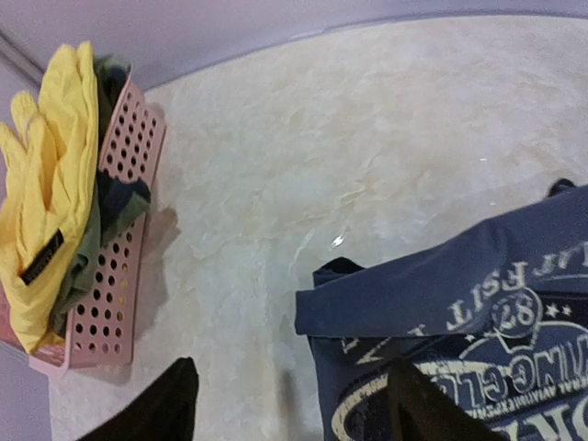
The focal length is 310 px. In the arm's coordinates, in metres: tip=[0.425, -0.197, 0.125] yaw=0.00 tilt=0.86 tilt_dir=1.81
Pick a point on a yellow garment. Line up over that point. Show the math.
Yellow garment: pixel (50, 160)
Going straight down, the gripper lands at: (330, 361)
Gap right in the picture ≈ -0.200 m
Gap up in the picture ≈ 0.129 m
Picture right, in the arm's axes = (cos(yaw), sin(yaw)) = (cos(0.00), sin(0.00)) = (1.000, 0.000)
Picture up, in the arm's axes = (-sin(yaw), cos(yaw)) = (0.000, 1.000)
Move = gap right · picture right + gap up · picture up = -0.200 · (1.000, 0.000) + 0.129 · (0.000, 1.000) = (-0.200, 0.129) m
Target = tip + move = (0.425, -0.197) + (-0.200, 0.129) = (0.225, -0.068) m
Length of the move = √((-0.200)² + 0.129²) = 0.238 m
Lined up before the move (within 0.02 m)? 0.238 ≥ 0.02, so no
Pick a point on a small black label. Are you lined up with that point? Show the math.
Small black label: pixel (46, 254)
Going straight down, the gripper lands at: (330, 361)
Gap right in the picture ≈ -0.147 m
Gap up in the picture ≈ 0.047 m
Picture right, in the arm's axes = (cos(yaw), sin(yaw)) = (cos(0.00), sin(0.00)) = (1.000, 0.000)
Picture up, in the arm's axes = (-sin(yaw), cos(yaw)) = (0.000, 1.000)
Move = gap right · picture right + gap up · picture up = -0.147 · (1.000, 0.000) + 0.047 · (0.000, 1.000) = (-0.147, 0.047) m
Target = tip + move = (0.425, -0.197) + (-0.147, 0.047) = (0.278, -0.150) m
Length of the move = √((-0.147)² + 0.047²) = 0.154 m
Lined up (within 0.02 m)? 0.154 ≥ 0.02, so no
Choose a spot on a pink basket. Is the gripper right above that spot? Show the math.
Pink basket: pixel (101, 323)
Going straight down, the gripper lands at: (330, 361)
Gap right in the picture ≈ -0.189 m
Gap up in the picture ≈ 0.014 m
Picture right, in the arm's axes = (cos(yaw), sin(yaw)) = (cos(0.00), sin(0.00)) = (1.000, 0.000)
Picture up, in the arm's axes = (-sin(yaw), cos(yaw)) = (0.000, 1.000)
Move = gap right · picture right + gap up · picture up = -0.189 · (1.000, 0.000) + 0.014 · (0.000, 1.000) = (-0.189, 0.014) m
Target = tip + move = (0.425, -0.197) + (-0.189, 0.014) = (0.236, -0.183) m
Length of the move = √((-0.189)² + 0.014²) = 0.190 m
Lined up (within 0.02 m)? 0.190 ≥ 0.02, so no
